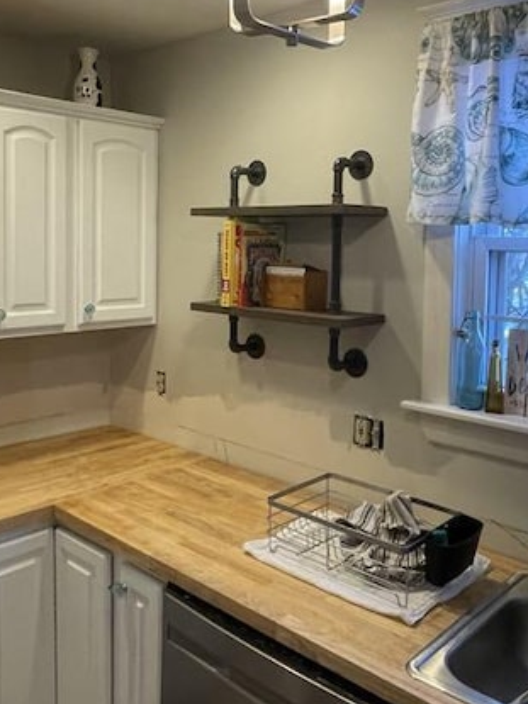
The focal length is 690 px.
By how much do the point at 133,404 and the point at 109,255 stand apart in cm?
67

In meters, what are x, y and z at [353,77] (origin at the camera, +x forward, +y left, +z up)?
(1.98, -0.26, 0.81)

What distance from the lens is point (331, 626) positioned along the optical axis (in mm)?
1457

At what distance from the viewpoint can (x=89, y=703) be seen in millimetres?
2033

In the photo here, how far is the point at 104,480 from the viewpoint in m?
2.27

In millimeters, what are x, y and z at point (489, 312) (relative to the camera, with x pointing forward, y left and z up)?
(1897, -604, 113)

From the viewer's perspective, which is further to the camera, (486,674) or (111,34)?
(111,34)

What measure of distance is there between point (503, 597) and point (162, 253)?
1672mm

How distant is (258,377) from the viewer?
237 centimetres

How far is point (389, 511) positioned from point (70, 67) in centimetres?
201

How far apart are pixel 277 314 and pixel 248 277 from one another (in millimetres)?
204

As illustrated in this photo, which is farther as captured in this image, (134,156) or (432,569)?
(134,156)

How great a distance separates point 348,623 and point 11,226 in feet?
5.10

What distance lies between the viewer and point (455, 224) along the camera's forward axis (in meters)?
1.80

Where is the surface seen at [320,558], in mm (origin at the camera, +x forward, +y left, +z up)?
(1739, -131, -491)

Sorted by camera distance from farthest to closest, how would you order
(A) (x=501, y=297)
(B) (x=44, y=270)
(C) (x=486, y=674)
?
(B) (x=44, y=270)
(A) (x=501, y=297)
(C) (x=486, y=674)

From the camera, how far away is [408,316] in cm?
197

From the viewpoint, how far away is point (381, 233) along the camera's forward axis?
78.6 inches

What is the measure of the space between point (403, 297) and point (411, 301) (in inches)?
1.1

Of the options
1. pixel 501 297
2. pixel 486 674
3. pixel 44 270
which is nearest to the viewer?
pixel 486 674

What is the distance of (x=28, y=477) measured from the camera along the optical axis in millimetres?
2278

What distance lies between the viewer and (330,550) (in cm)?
177

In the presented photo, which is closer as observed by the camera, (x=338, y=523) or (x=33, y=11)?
(x=338, y=523)
